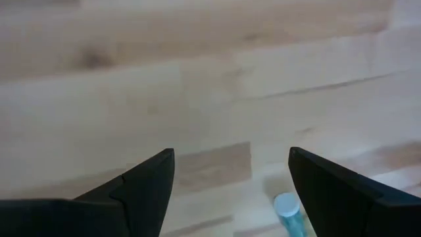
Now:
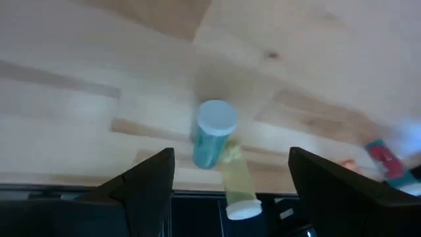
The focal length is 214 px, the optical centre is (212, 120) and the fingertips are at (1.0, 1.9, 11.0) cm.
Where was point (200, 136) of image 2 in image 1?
[283, 219]
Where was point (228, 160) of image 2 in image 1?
[310, 228]
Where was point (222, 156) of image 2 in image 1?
[305, 226]
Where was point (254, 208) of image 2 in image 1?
out of view
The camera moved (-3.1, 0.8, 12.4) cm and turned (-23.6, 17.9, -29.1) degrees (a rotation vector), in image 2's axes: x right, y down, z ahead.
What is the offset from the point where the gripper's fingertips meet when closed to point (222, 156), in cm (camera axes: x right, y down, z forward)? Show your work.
Match in image 1: (305, 226)
Lens distortion: small
Without the rotation = (305, 226) rotated by (23.6, -17.9, 29.1) degrees = (197, 141)
Shift in x = 197 - 222 = -25 px
Pixels from centre = 197 - 212 = -15 px
Depth = (focal length * move right - pixels from centre * move ahead) / shift = (214 * (-3.1) - (-15) * 12.4) / (-25) = (-663.4 - (-186)) / (-25) = -477.4 / (-25) = 19.1 cm
Right of the camera = (x - centre x) * depth / focal length = (222 - 212) * 19.1 / 214 = 0.9 cm
Down from the camera = (y - centre y) * depth / focal length = (156 - 120) * 19.1 / 214 = 3.2 cm
From the fingertips = (right, down, depth) - fingertips = (0.9, 3.2, 19.1) - (1.0, 1.9, 11.0) = (-0.1, 1.3, 8.1) cm
Between the fingers? no
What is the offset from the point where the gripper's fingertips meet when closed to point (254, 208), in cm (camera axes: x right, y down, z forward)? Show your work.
Match in image 1: out of view, so can't triangulate
Depth: about 16.0 cm
Right of the camera = (x - centre x) * depth / focal length = (254 - 212) * 16.0 / 214 = 3.1 cm
Down from the camera = (y - centre y) * depth / focal length = (208 - 120) * 16.0 / 214 = 6.6 cm
From the fingertips = (right, down, depth) - fingertips = (3.1, 6.6, 16.0) - (1.0, 1.9, 11.0) = (2.1, 4.7, 5.0) cm
Between the fingers? no
